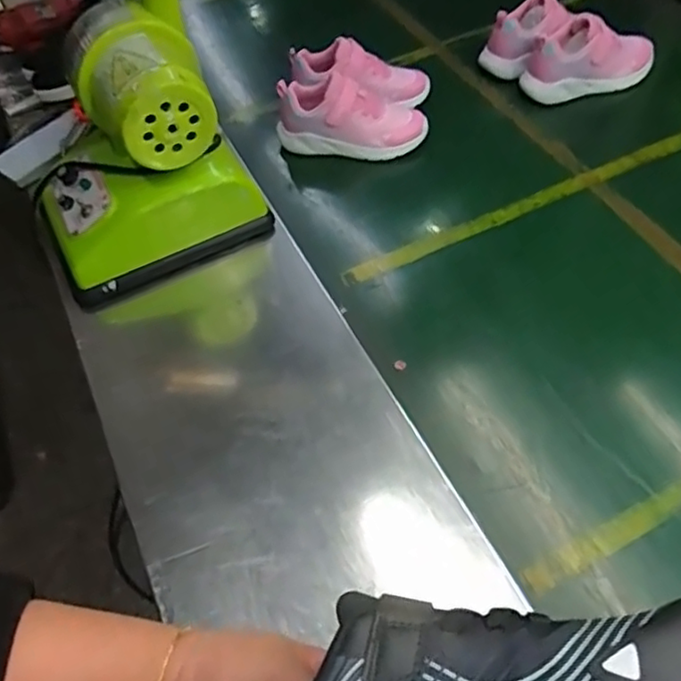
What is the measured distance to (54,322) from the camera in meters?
1.420

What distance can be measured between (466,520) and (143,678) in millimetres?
326

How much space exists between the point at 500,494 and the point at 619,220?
0.351 m

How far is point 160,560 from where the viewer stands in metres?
0.544

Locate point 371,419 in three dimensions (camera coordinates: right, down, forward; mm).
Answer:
(29, 73, 609)

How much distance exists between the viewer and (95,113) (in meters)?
0.649

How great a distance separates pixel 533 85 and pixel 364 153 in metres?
0.258

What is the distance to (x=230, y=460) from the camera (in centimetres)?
60.2

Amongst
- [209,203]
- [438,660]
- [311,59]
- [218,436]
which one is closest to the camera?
[438,660]

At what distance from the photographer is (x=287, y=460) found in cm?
60.1

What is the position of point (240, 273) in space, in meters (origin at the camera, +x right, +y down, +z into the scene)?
(-0.122, -0.082, 0.780)

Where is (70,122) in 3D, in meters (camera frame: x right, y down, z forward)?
(-0.359, -0.289, 0.832)

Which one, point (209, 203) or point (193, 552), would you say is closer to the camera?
point (193, 552)

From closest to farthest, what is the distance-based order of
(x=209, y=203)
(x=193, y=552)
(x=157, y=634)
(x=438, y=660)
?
(x=438, y=660)
(x=157, y=634)
(x=193, y=552)
(x=209, y=203)

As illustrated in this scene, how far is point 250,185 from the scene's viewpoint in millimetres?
694

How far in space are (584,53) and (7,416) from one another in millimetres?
1276

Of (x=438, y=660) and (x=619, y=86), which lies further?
(x=619, y=86)

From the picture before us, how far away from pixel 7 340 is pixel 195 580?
3.600 feet

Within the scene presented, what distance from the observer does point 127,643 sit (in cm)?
31.2

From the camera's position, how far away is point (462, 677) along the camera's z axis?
24.8 centimetres

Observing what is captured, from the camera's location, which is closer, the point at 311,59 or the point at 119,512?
the point at 311,59

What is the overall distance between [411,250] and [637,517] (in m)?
0.362

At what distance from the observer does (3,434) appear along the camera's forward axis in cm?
135.1
